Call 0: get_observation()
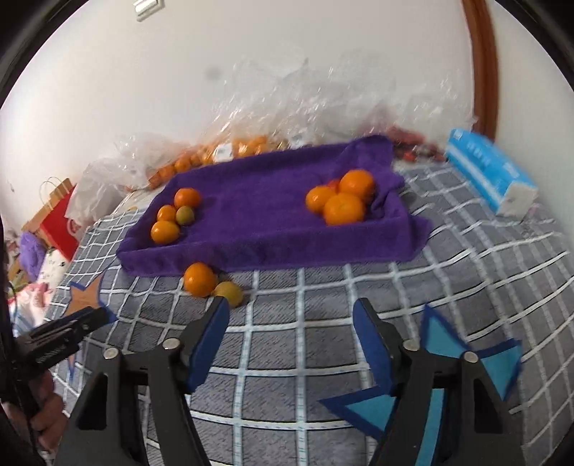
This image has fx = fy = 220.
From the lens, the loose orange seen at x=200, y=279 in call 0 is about 18.7 centimeters away.
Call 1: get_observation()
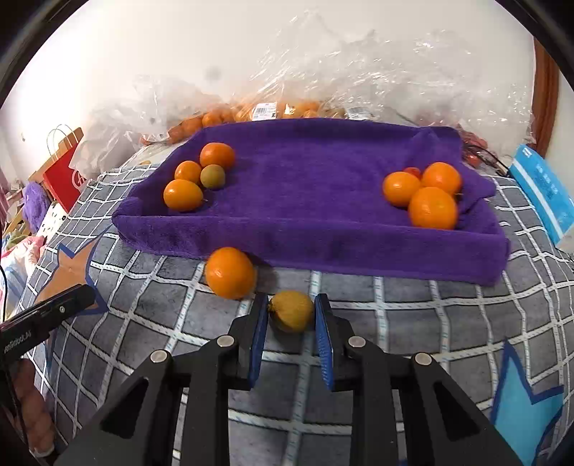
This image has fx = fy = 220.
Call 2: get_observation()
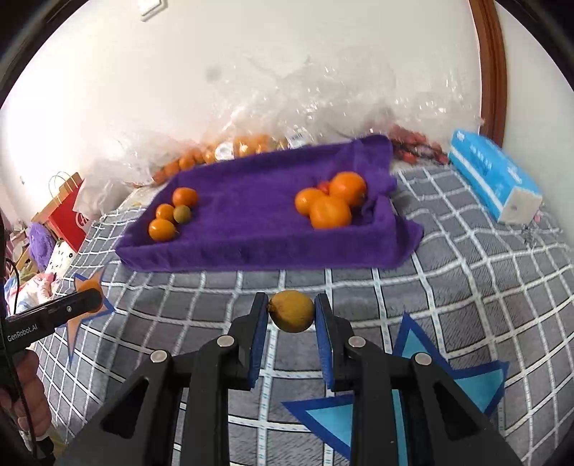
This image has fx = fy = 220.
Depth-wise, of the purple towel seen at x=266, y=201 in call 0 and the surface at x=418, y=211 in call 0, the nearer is the surface at x=418, y=211 in call 0.
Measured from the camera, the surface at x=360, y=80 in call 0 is 34.7 centimeters away.
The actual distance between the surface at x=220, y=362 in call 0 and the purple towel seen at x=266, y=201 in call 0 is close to 20.8 centimeters.
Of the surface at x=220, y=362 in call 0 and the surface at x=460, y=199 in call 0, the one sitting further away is the surface at x=460, y=199 in call 0.
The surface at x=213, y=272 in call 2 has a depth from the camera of 21.9 centimeters.
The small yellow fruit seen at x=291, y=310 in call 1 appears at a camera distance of 10.9 centimeters.
